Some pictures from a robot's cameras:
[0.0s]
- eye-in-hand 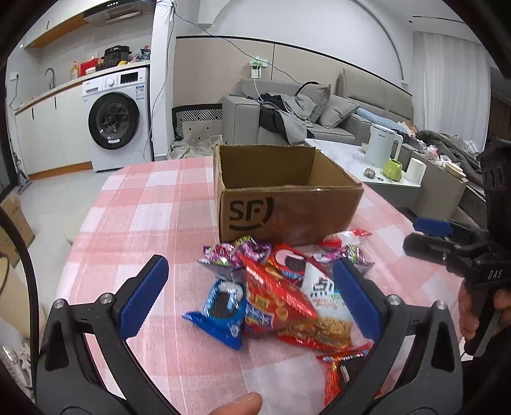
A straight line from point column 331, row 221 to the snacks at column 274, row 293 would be 0.160 metres long.
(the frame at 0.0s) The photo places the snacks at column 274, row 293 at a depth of 0.149 metres.
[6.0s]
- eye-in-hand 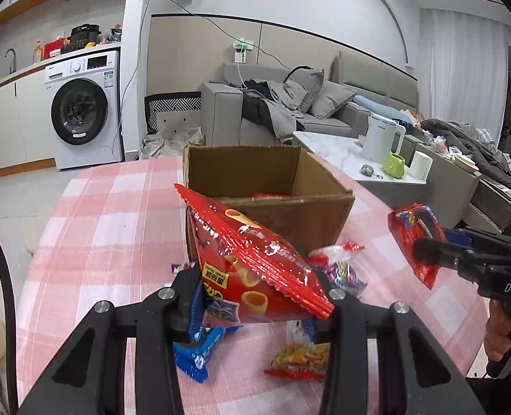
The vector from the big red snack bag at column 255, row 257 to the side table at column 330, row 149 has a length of 1.094 metres.
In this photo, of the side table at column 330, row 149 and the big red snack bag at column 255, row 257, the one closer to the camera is the big red snack bag.
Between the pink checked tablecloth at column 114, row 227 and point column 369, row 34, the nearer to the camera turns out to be the pink checked tablecloth at column 114, row 227.
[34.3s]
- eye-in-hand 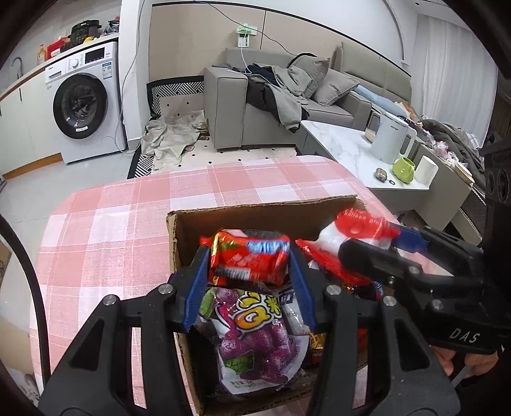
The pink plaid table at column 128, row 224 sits 0.270 metres from the camera.
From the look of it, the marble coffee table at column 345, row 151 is 0.789 metres from the camera.
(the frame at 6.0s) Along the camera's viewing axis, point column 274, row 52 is 1.845 metres out.
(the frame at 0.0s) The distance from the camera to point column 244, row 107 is 1.280 metres.
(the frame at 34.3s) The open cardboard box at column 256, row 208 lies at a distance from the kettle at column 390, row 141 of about 0.904 metres.
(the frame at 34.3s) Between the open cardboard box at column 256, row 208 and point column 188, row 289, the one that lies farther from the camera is the open cardboard box at column 256, row 208.
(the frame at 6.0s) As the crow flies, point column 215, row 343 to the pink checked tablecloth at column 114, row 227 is 0.253 metres.
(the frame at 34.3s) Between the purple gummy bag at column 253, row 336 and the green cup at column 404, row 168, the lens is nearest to the purple gummy bag.
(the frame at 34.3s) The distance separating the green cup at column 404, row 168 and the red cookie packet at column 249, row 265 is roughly 0.880 metres.
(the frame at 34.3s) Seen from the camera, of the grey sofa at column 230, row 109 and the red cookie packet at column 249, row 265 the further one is the grey sofa.
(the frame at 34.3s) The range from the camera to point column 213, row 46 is 1.391 metres.
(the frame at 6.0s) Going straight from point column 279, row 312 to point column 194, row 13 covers 2.316 metres.
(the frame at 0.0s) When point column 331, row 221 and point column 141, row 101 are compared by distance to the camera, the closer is point column 331, row 221.
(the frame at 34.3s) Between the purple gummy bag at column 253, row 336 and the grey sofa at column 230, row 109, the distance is 1.219 metres.
